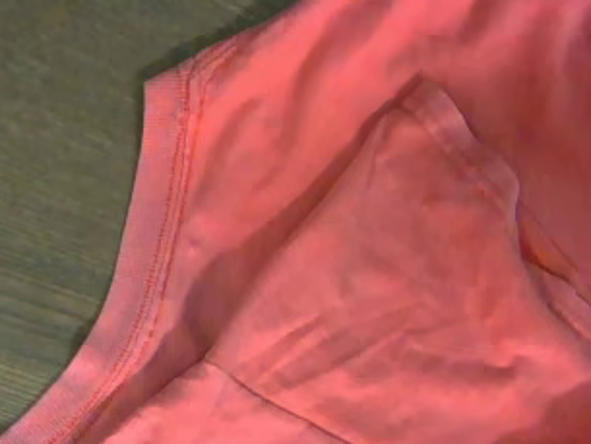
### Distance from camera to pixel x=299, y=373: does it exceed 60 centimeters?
no

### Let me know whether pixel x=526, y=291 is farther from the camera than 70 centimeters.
no

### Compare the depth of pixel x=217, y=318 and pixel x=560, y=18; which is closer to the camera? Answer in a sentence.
Checking pixel x=217, y=318 against pixel x=560, y=18, the one with less depth is pixel x=217, y=318.

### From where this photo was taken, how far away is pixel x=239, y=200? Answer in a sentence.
Judging by eye, pixel x=239, y=200 is 27.9 centimeters from the camera.

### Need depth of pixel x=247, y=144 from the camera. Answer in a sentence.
From the viewpoint of this photo, pixel x=247, y=144 is 28.2 centimeters away.

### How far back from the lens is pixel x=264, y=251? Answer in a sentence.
The camera's distance to pixel x=264, y=251 comes out to 28.3 centimeters.

